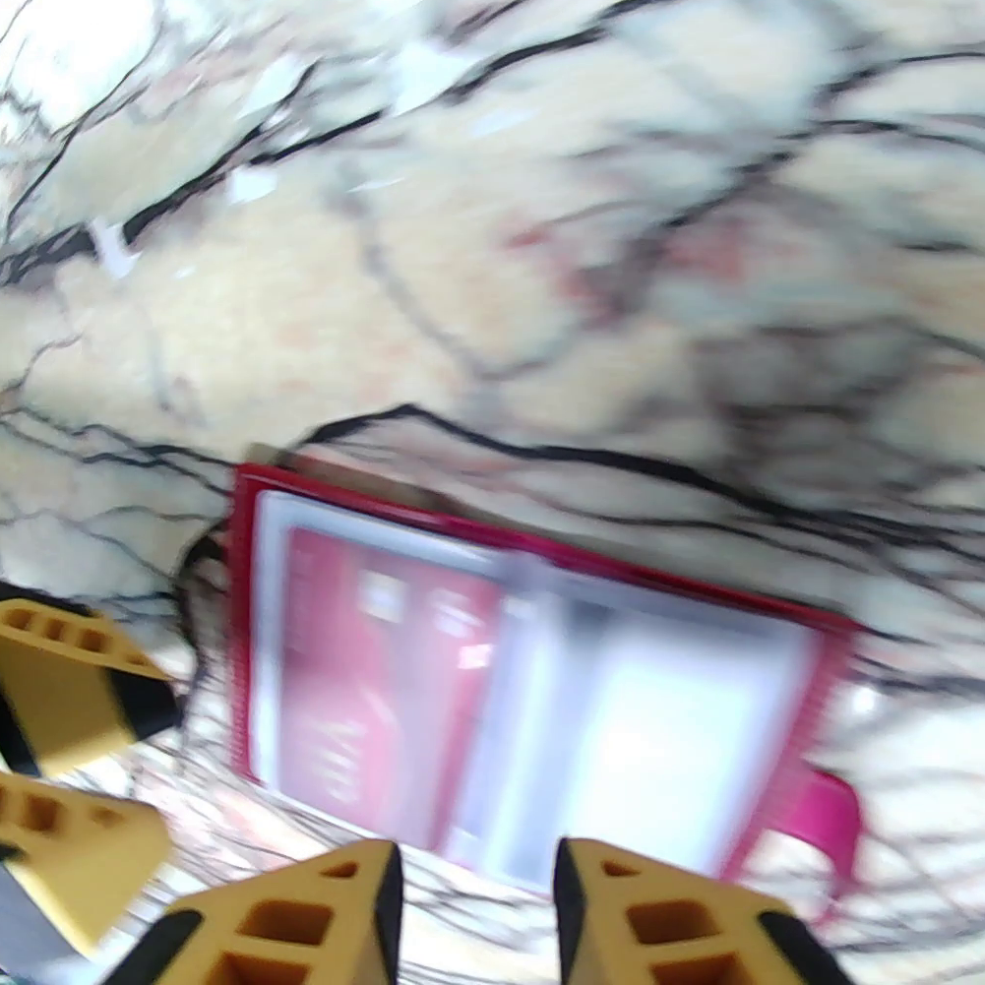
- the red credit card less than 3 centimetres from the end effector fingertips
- No.
